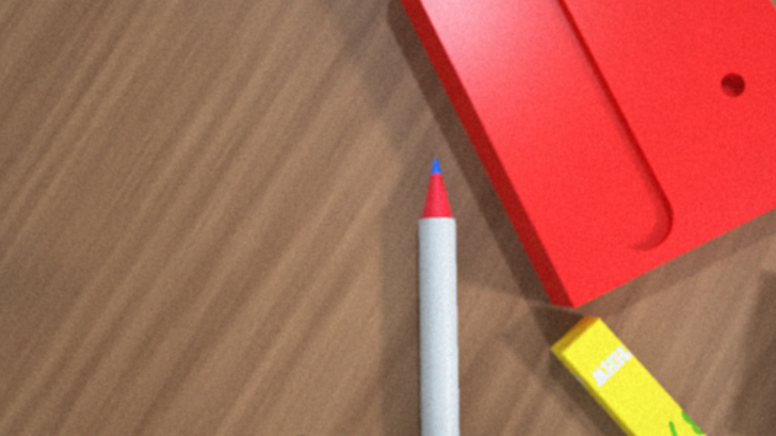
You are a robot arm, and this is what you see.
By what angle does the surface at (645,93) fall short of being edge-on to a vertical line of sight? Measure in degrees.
90 deg

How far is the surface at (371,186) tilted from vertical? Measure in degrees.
90 deg

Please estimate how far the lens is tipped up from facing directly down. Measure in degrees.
7 deg

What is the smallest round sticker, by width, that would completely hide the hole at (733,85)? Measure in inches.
0.4 inches

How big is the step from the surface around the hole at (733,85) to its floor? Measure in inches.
0.2 inches

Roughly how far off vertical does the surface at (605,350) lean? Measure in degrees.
90 deg

